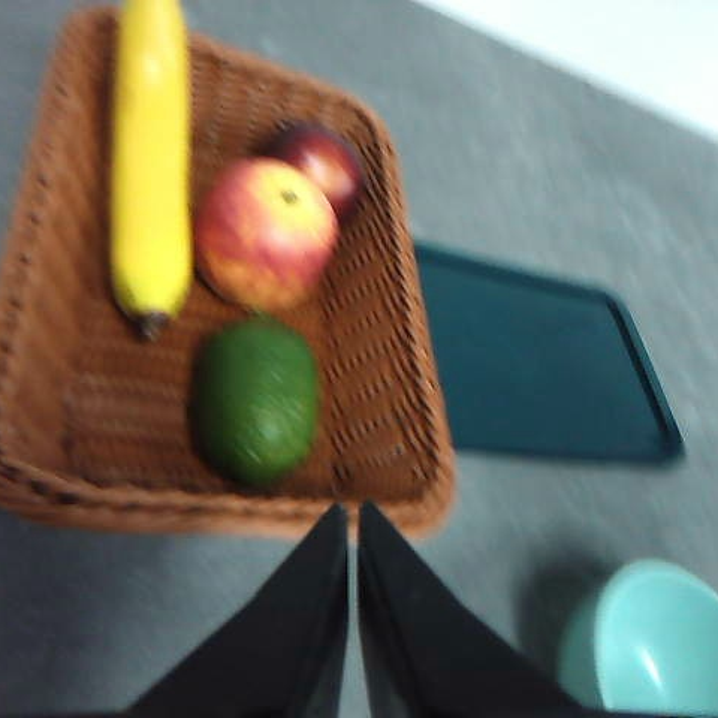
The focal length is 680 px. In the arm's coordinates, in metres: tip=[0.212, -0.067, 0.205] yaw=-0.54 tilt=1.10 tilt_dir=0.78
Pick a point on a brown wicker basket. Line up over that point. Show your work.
Brown wicker basket: pixel (30, 361)
Spot straight below the gripper: below the picture
Offset right in the picture ≈ -0.074 m
Offset up in the picture ≈ 0.108 m
Picture right, in the arm's axes = (cos(yaw), sin(yaw)) = (cos(-0.54), sin(-0.54)) = (0.858, -0.514)
Picture up, in the arm's axes = (-sin(yaw), cos(yaw)) = (0.514, 0.858)
Move = offset right × picture right + offset up × picture up = -0.074 × (0.858, -0.514) + 0.108 × (0.514, 0.858) = (-0.008, 0.131) m
New position = tip + move = (0.212, -0.067) + (-0.008, 0.131) = (0.204, 0.064) m
Distance to move = √((-0.008)² + 0.131²) = 0.131 m
Lined up before moving (within 0.02 m)? 0.131 ≥ 0.02, so no
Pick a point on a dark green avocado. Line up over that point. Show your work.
Dark green avocado: pixel (255, 398)
Spot straight below the gripper: below the picture
Offset right in the picture ≈ 0.012 m
Offset up in the picture ≈ 0.113 m
Picture right, in the arm's axes = (cos(yaw), sin(yaw)) = (cos(-0.54), sin(-0.54)) = (0.858, -0.514)
Picture up, in the arm's axes = (-sin(yaw), cos(yaw)) = (0.514, 0.858)
Move = offset right × picture right + offset up × picture up = 0.012 × (0.858, -0.514) + 0.113 × (0.514, 0.858) = (0.068, 0.091) m
New position = tip + move = (0.212, -0.067) + (0.068, 0.091) = (0.280, 0.024) m
Distance to move = √(0.068² + 0.091²) = 0.114 m
Lined up before moving (within 0.02 m)? 0.114 ≥ 0.02, so no
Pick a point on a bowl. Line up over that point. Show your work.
Bowl: pixel (664, 645)
Spot straight below the gripper: below the picture
Offset right in the picture ≈ 0.273 m
Offset up in the picture ≈ 0.062 m
Picture right, in the arm's axes = (cos(yaw), sin(yaw)) = (cos(-0.54), sin(-0.54)) = (0.858, -0.514)
Picture up, in the arm's axes = (-sin(yaw), cos(yaw)) = (0.514, 0.858)
Move = offset right × picture right + offset up × picture up = 0.273 × (0.858, -0.514) + 0.062 × (0.514, 0.858) = (0.266, -0.087) m
New position = tip + move = (0.212, -0.067) + (0.266, -0.087) = (0.478, -0.154) m
Distance to move = √(0.266² + (-0.087)²) = 0.280 m
Lined up before moving (within 0.02 m)? 0.280 ≥ 0.02, so no
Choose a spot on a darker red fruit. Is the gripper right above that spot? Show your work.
Darker red fruit: pixel (320, 157)
Spot straight below the gripper: below the picture
Offset right in the picture ≈ 0.026 m
Offset up in the picture ≈ 0.262 m
Picture right, in the arm's axes = (cos(yaw), sin(yaw)) = (cos(-0.54), sin(-0.54)) = (0.858, -0.514)
Picture up, in the arm's axes = (-sin(yaw), cos(yaw)) = (0.514, 0.858)
Move = offset right × picture right + offset up × picture up = 0.026 × (0.858, -0.514) + 0.262 × (0.514, 0.858) = (0.157, 0.211) m
New position = tip + move = (0.212, -0.067) + (0.157, 0.211) = (0.369, 0.144) m
Distance to move = √(0.157² + 0.211²) = 0.263 m
Lined up (within 0.02 m)? 0.263 ≥ 0.02, so no
